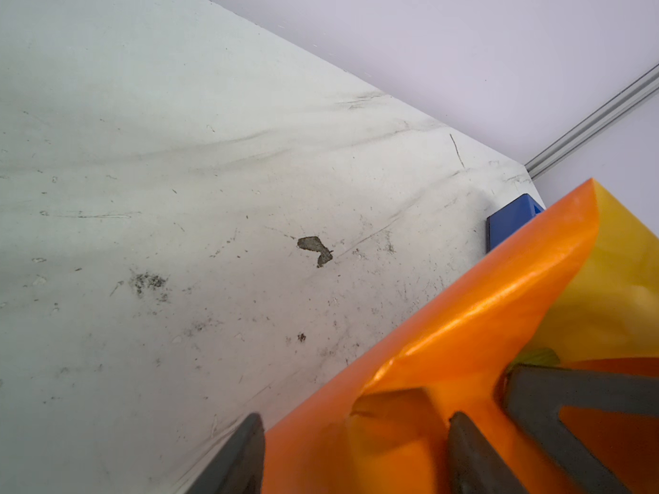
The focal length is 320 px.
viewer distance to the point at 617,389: 3.5in
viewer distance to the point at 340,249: 11.2in
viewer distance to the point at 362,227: 12.4in
